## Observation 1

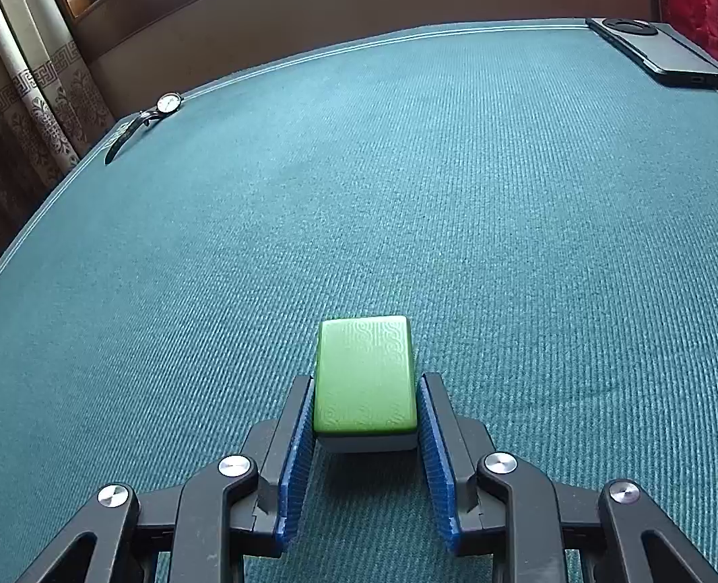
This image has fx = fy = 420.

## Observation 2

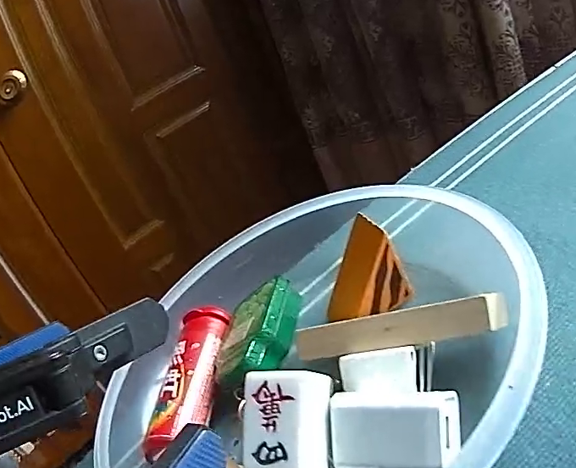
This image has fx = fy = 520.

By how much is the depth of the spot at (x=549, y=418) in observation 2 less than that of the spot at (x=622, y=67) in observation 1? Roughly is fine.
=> 7 cm.
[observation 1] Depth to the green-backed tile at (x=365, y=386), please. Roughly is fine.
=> 11 cm.
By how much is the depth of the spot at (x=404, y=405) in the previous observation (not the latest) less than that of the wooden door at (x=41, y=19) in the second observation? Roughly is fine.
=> 83 cm.
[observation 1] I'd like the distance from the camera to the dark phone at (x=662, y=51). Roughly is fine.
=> 23 cm.
